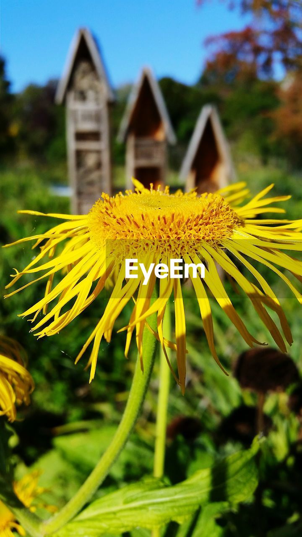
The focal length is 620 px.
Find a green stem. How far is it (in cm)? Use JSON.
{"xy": [162, 400], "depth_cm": 22.9}
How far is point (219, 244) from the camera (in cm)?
19.0
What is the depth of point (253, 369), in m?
0.297
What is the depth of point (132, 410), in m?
0.184
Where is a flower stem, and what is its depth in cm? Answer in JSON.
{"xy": [117, 438], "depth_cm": 18.7}
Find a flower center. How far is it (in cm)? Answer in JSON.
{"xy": [160, 222], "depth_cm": 18.7}
